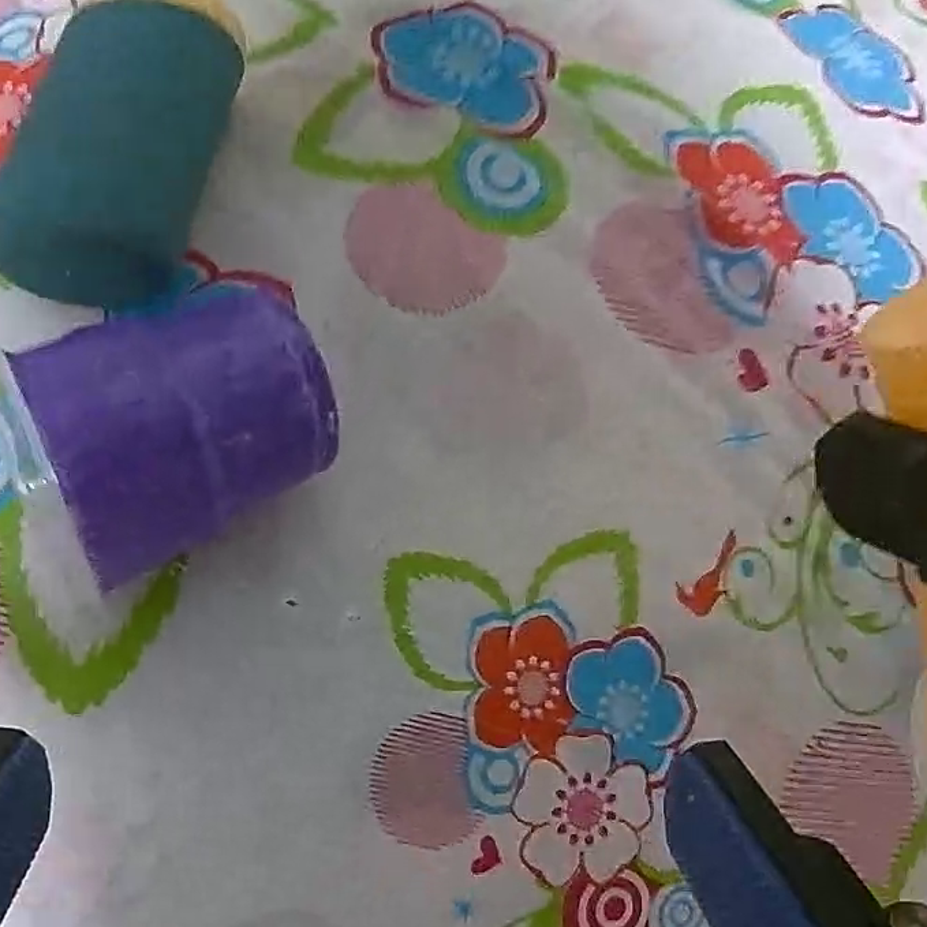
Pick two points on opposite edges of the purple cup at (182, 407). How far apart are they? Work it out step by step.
Physical size ≈ 5.6 cm
Opposite edges: (142, 312), (230, 520)
Apparent size = √((230 − 142)² + (520 − 312)²) = 226 px
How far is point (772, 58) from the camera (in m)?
0.324
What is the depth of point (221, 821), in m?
0.215
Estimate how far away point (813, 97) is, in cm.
31.7
